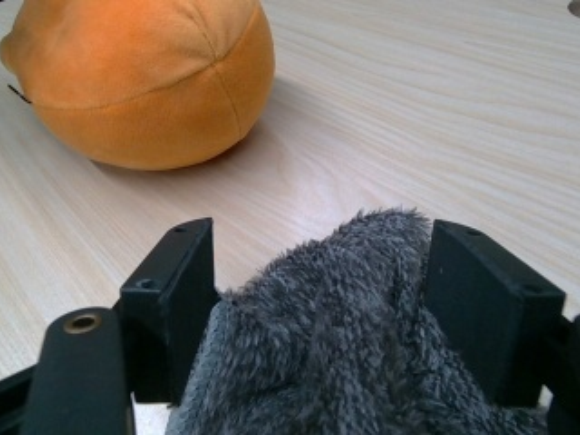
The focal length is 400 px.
(1) The surface at (x=78, y=80) or the surface at (x=180, y=361): which one is farther away from the camera?
Solution: the surface at (x=78, y=80)
(2) Which is at a greater distance from the camera, the surface at (x=419, y=281) or the surface at (x=332, y=171)?
Solution: the surface at (x=332, y=171)
(3) If you measured from the camera, would the surface at (x=53, y=37) or the surface at (x=191, y=254) be closer?
Solution: the surface at (x=191, y=254)
(4) Say the depth of the surface at (x=493, y=189). I need it in centimeters.
Solution: roughly 19.5 centimetres
(5) How far does the surface at (x=419, y=281) sit from the surface at (x=78, y=80)? I need it in centimeters.
Solution: roughly 16.4 centimetres
